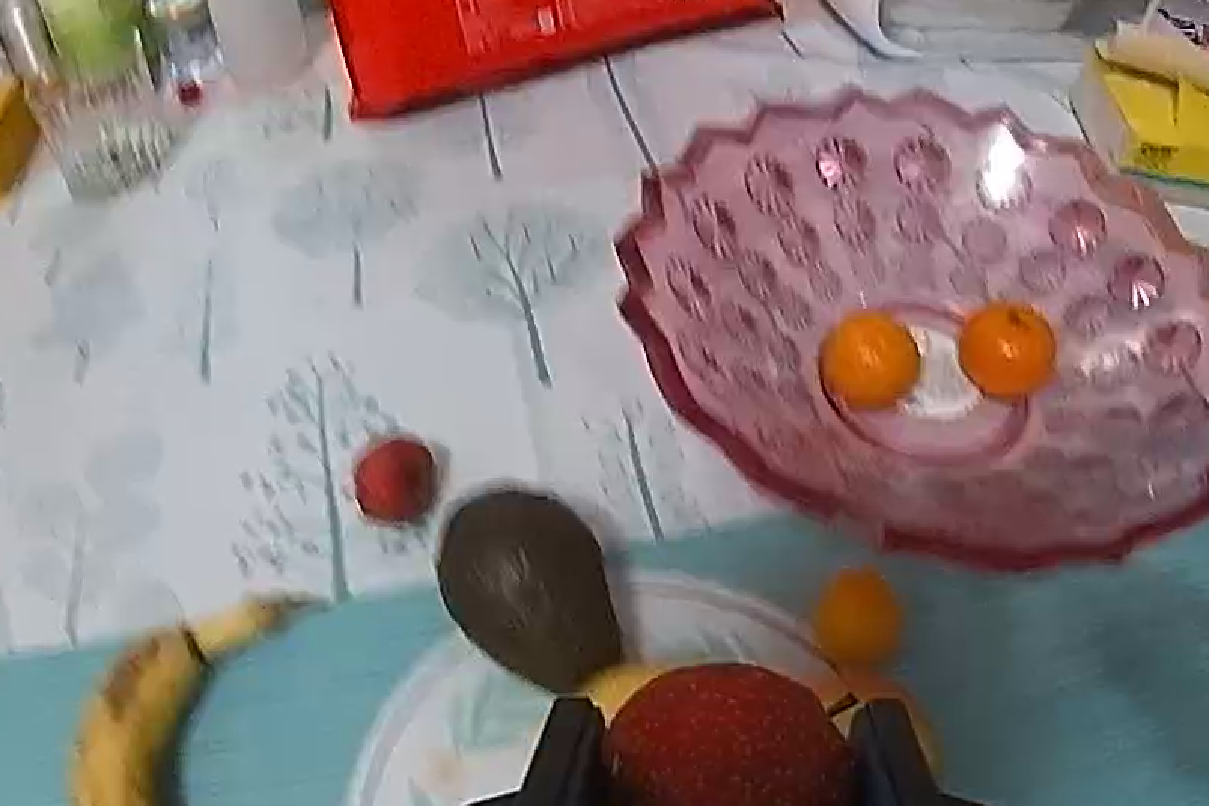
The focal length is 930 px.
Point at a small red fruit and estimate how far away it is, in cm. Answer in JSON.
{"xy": [392, 479], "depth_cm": 34.0}
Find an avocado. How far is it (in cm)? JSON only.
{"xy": [527, 589], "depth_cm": 29.8}
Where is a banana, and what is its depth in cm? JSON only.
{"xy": [133, 785], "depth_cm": 26.5}
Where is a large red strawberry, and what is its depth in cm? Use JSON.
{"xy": [735, 793], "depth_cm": 10.2}
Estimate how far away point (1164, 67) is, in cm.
48.2
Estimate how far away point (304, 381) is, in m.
0.398
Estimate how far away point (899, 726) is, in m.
0.110
